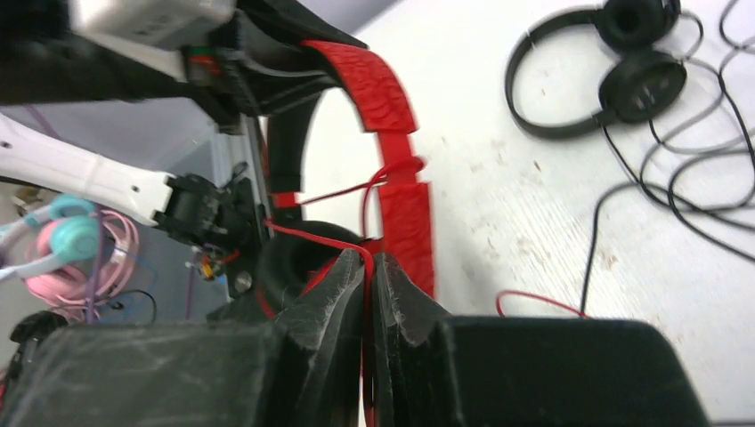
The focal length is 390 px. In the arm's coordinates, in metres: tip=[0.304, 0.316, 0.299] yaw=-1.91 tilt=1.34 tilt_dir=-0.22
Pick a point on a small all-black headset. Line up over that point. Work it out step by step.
Small all-black headset: at (643, 84)
Where the gripper would land: (505, 341)
Error right in the image ≈ 0.167 m
Error up in the image ≈ 0.212 m
Image right, in the arm's axes = (cos(yaw), sin(yaw)) = (cos(-1.91), sin(-1.91)) = (-0.333, -0.943)
Image up, in the arm's axes = (-sin(yaw), cos(yaw)) = (0.943, -0.333)
Move = error right · image right + error up · image up = 0.167 · (-0.333, -0.943) + 0.212 · (0.943, -0.333) = (0.144, -0.228) m
Goal = tip + move = (0.304, 0.316) + (0.144, -0.228) = (0.448, 0.088) m
Distance to move = √(0.144² + (-0.228)²) = 0.270 m
Lined up before moving (within 0.02 m)? 0.270 ≥ 0.02, so no
